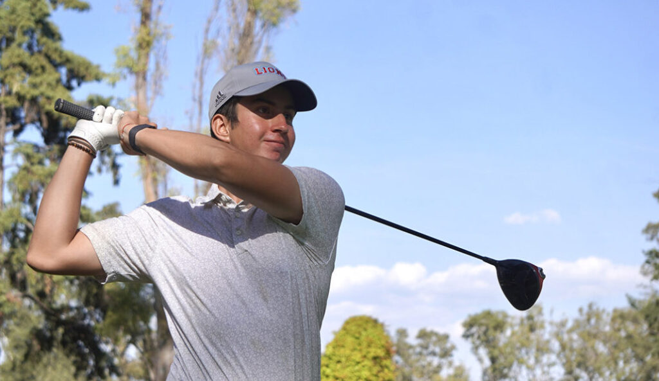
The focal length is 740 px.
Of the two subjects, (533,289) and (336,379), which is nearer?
(533,289)

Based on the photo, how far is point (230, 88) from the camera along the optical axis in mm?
2701

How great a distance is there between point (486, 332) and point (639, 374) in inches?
640

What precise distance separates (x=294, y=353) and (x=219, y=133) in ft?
3.02

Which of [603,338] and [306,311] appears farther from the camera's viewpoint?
[603,338]

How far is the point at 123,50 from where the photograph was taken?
18000 millimetres

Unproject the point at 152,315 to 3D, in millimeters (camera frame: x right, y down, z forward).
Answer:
(-4802, 3382, 20016)

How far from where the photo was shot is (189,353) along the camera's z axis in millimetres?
2334

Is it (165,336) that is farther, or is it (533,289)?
(165,336)

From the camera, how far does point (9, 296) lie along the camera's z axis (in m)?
19.1

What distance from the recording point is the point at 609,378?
4091 centimetres

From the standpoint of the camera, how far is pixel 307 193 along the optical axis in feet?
7.87

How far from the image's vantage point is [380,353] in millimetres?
11672

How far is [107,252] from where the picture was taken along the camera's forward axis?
8.31 feet

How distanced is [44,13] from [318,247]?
2057cm

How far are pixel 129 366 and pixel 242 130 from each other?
110 feet

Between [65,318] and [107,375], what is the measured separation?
2.23 m

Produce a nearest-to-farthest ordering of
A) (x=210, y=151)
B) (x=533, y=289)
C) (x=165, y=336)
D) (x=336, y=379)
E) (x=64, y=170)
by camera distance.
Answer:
(x=210, y=151) < (x=64, y=170) < (x=533, y=289) < (x=336, y=379) < (x=165, y=336)

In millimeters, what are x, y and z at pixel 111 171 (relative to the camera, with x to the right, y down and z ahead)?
(-5965, -529, 20234)

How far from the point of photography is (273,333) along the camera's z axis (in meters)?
2.27

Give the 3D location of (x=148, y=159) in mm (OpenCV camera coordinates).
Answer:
(-4302, -751, 17609)

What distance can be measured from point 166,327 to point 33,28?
957 centimetres

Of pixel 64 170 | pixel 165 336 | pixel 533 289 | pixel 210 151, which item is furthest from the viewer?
pixel 165 336
